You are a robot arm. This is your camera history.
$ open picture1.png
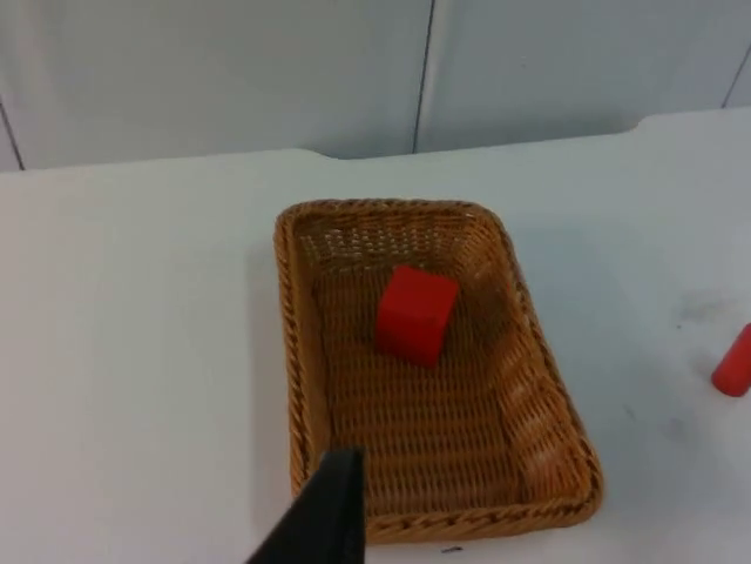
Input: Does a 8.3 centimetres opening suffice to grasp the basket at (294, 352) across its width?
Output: nope
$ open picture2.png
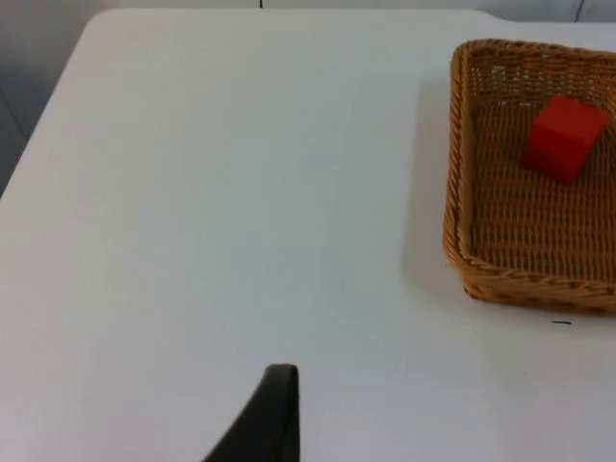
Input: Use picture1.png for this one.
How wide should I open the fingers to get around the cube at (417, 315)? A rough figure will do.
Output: ~5 centimetres
